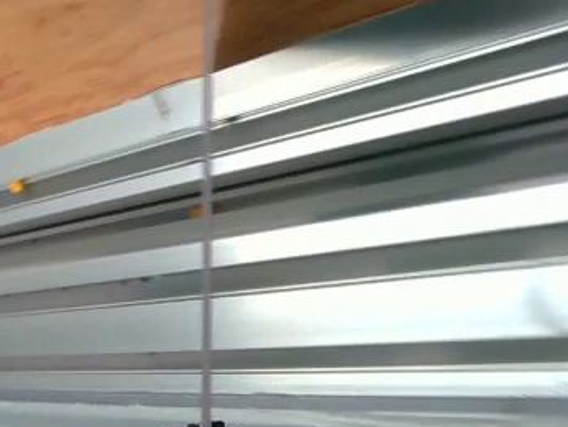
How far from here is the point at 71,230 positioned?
19.6cm

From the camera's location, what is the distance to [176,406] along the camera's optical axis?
209 mm

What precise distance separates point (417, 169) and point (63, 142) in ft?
0.290

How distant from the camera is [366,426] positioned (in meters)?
0.178

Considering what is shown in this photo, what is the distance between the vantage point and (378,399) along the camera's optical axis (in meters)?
0.174

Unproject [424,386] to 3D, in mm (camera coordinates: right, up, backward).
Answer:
(35, -44, -166)

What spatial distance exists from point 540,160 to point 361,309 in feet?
0.176

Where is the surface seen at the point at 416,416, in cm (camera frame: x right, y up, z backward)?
(3.4, -5.3, -17.1)

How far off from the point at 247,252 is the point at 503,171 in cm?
6.1

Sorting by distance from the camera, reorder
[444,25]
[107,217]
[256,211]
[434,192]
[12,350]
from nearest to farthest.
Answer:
[444,25] → [434,192] → [256,211] → [107,217] → [12,350]

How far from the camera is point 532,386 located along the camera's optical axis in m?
0.154

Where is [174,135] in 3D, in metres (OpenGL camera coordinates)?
(-0.026, 0.019, -0.153)

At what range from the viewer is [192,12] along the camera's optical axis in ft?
0.411

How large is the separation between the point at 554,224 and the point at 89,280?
0.124 meters

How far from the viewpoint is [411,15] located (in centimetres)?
11.4

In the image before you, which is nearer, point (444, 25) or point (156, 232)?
point (444, 25)

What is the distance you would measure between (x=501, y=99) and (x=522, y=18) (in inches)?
0.79

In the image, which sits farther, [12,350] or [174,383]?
[12,350]

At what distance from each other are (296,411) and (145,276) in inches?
2.29

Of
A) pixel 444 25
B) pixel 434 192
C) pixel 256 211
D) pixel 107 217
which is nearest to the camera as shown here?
pixel 444 25

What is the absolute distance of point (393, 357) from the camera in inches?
6.46

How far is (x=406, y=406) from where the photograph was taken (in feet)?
0.561

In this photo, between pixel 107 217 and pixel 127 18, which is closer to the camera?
pixel 127 18
